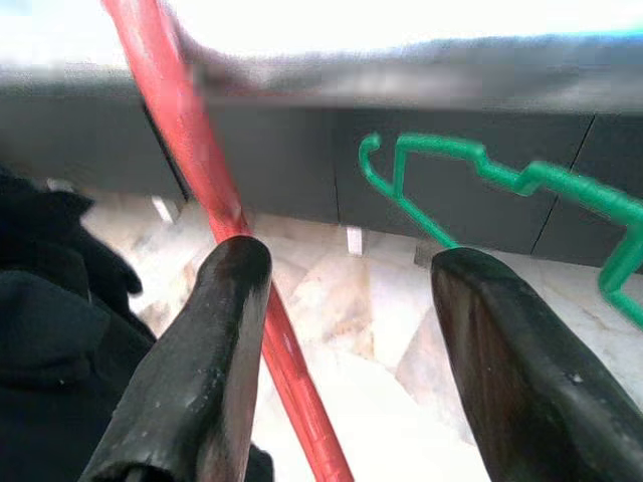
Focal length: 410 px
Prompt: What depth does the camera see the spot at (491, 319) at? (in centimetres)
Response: 7.0 cm

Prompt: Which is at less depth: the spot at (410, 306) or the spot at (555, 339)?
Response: the spot at (555, 339)

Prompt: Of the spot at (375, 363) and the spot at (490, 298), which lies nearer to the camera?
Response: the spot at (490, 298)

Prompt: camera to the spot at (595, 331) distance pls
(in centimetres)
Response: 89.6 cm

